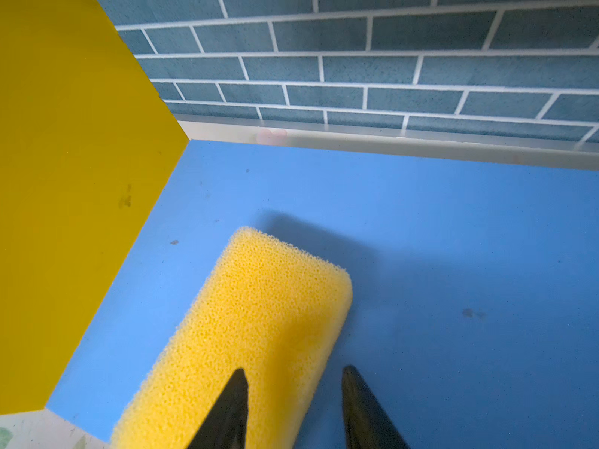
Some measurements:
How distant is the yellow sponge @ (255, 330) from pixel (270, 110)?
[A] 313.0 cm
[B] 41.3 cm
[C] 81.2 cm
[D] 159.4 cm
B
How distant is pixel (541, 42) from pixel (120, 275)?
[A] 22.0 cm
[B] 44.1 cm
B
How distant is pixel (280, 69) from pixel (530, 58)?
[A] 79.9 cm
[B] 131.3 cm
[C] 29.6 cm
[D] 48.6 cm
C
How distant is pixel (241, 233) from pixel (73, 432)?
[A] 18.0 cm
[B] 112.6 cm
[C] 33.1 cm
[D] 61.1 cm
C
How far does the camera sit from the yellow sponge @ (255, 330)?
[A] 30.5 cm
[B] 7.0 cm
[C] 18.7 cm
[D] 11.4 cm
D
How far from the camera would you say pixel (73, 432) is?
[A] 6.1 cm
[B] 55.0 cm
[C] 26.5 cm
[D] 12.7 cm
C
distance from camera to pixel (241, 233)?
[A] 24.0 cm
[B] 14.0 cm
B
